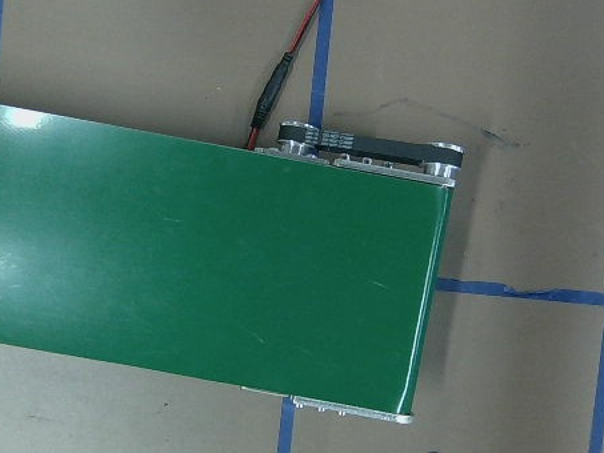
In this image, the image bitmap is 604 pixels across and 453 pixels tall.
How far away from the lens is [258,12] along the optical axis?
465 mm

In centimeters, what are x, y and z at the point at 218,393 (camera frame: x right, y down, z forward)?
(-6.4, 12.7, 46.1)

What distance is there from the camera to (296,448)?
46.3 cm

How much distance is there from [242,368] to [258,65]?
0.730 feet

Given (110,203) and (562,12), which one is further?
(562,12)

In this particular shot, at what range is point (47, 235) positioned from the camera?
0.390m

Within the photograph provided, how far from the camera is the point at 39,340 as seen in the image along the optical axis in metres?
0.388

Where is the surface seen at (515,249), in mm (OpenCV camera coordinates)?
(162, 18, 471)

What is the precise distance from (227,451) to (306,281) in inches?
6.37

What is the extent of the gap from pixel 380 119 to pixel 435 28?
0.079m

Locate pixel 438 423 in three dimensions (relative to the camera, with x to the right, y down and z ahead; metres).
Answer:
(0.104, 0.151, 0.468)

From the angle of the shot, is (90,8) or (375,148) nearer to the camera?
(375,148)

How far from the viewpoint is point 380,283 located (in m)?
0.397

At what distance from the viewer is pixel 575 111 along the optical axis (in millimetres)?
474

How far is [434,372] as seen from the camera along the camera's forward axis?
0.468 m

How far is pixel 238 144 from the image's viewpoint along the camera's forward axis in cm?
46.3

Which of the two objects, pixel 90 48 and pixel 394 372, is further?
pixel 90 48

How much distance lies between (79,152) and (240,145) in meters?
0.120

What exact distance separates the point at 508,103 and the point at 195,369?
301 mm

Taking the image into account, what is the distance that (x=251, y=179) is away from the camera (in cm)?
39.4

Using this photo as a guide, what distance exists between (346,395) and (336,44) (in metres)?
0.255
